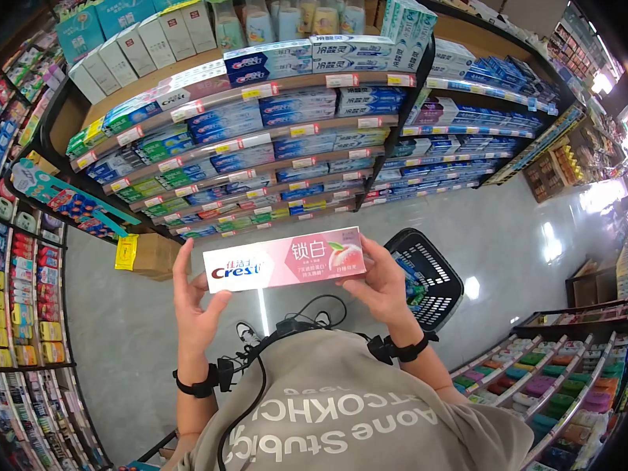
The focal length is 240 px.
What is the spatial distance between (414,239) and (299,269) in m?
1.111

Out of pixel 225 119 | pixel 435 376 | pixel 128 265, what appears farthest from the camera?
pixel 128 265

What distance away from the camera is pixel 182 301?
0.934ft

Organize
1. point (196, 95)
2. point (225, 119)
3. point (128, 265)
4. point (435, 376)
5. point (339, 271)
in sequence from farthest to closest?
point (128, 265) → point (225, 119) → point (196, 95) → point (435, 376) → point (339, 271)

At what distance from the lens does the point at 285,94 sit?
0.614 metres

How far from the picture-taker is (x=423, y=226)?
170.3 cm

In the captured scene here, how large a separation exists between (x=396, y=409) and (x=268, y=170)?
38.30 inches

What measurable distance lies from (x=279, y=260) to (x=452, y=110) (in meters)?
0.973

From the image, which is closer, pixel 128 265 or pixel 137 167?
pixel 137 167

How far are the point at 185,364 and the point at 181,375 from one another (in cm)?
2.7

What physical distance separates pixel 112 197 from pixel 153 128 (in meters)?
0.469

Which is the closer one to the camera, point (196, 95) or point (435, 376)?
point (435, 376)

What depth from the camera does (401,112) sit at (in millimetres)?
752

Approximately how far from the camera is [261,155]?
84.6 centimetres

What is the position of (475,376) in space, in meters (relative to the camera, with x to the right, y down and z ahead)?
(1.058, 0.892, 1.091)

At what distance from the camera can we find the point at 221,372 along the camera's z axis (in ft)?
1.121

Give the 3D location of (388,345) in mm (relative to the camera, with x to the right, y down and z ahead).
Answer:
(137, 197, 390)

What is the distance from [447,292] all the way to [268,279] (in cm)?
126.2

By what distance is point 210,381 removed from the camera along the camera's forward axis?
13.04 inches

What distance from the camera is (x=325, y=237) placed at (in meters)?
0.286

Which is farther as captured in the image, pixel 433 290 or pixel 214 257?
pixel 433 290

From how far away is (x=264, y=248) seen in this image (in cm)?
29.1

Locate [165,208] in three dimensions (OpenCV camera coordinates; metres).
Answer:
(-0.701, -0.134, 0.985)
